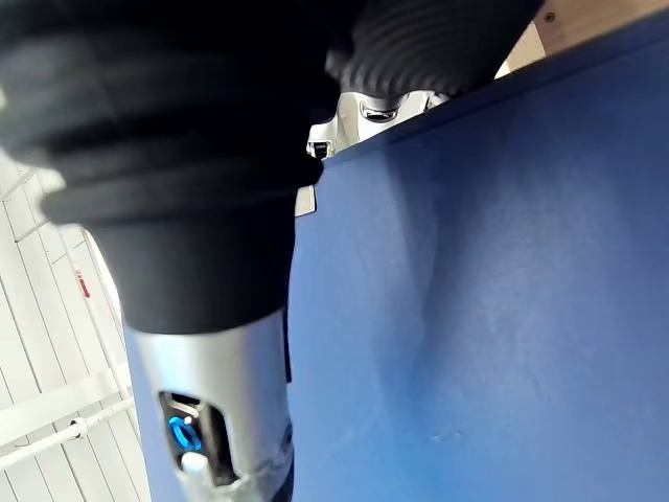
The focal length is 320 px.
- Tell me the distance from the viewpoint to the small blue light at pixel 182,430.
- 8.5cm.
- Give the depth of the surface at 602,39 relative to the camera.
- 9.6cm.
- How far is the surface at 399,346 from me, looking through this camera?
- 20.6cm.
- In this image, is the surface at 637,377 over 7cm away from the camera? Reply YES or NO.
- YES.
